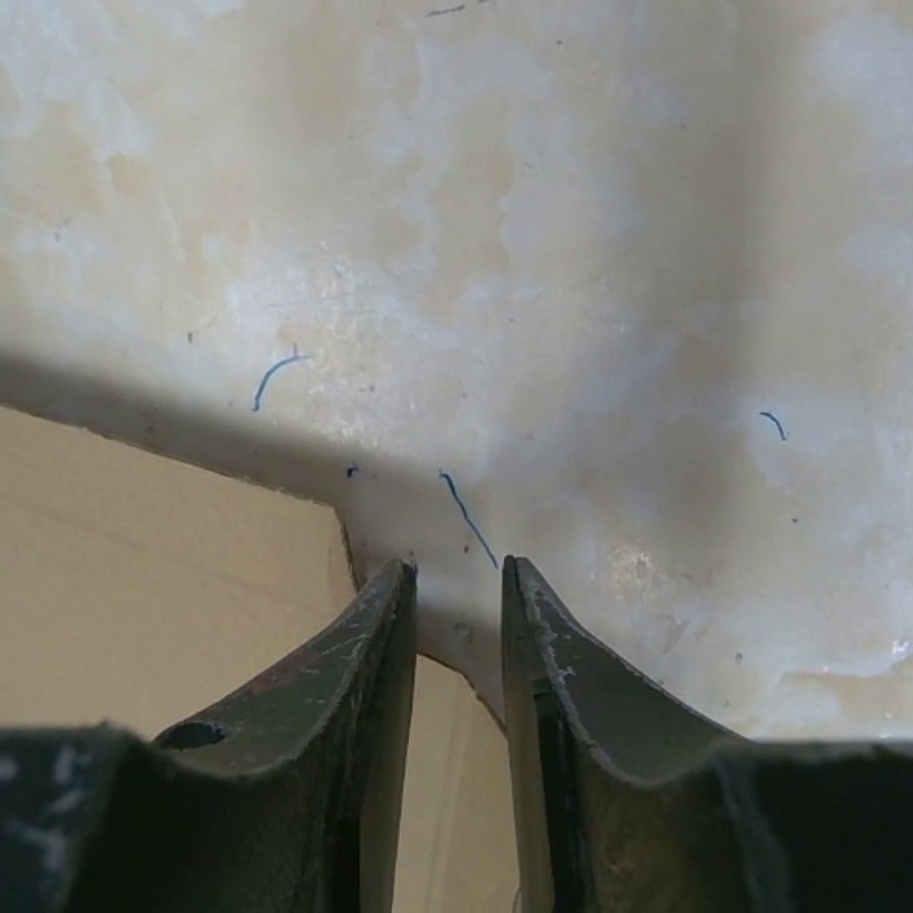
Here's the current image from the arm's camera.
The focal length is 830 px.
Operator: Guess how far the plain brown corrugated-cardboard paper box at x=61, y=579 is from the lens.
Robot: around 218 mm
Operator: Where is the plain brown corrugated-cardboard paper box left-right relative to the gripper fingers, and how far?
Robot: 107 mm to the left
